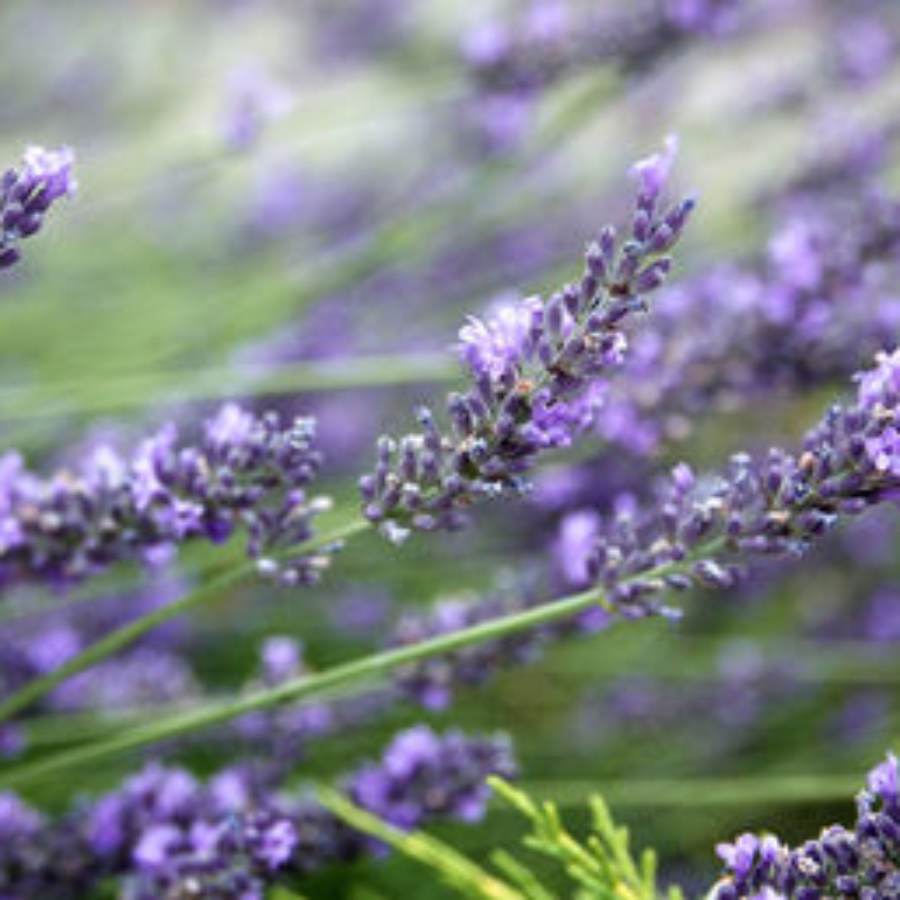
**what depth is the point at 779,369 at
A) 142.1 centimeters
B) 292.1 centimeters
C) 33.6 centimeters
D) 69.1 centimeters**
C

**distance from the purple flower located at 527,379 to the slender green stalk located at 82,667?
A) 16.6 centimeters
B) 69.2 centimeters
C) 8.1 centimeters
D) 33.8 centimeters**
C

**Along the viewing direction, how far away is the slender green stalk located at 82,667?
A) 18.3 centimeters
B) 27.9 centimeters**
B

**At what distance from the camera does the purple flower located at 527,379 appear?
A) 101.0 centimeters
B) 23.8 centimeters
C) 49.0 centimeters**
B

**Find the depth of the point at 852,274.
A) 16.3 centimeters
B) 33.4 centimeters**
B

